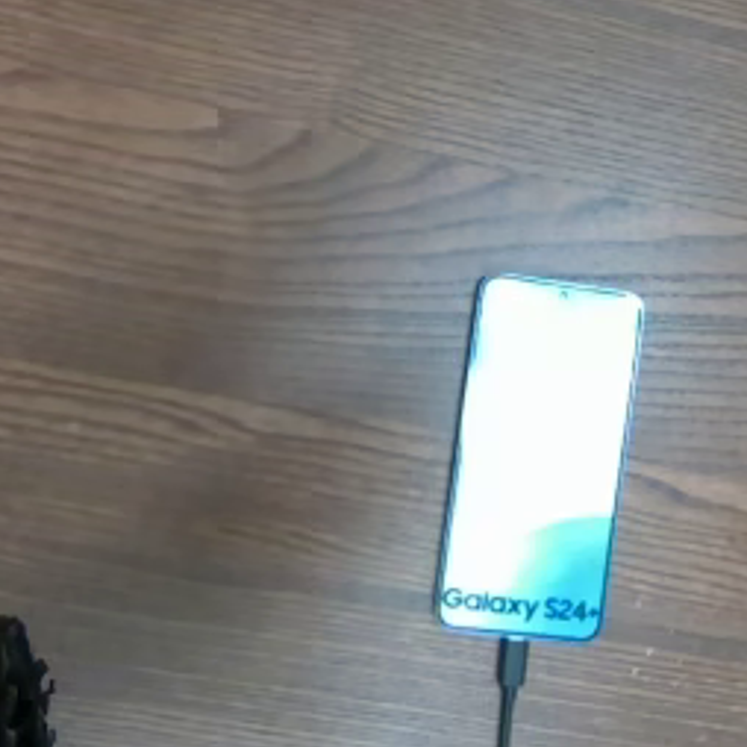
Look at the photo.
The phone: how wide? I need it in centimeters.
Roughly 7.4 centimetres.
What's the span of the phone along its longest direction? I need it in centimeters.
Roughly 15.7 centimetres.
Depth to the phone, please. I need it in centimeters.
Roughly 42.6 centimetres.
